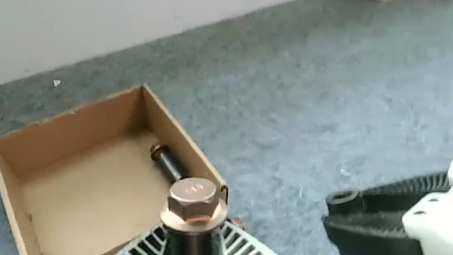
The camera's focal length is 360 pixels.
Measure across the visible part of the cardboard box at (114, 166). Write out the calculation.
True size ≈ 15.3 cm
Edges: (12, 230), (181, 125)
Size in pixels = sqrt((181 - 12)^2 + (230 - 125)^2) = 199 px
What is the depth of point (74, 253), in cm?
29.4
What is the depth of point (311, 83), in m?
0.439
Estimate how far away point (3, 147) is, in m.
0.317
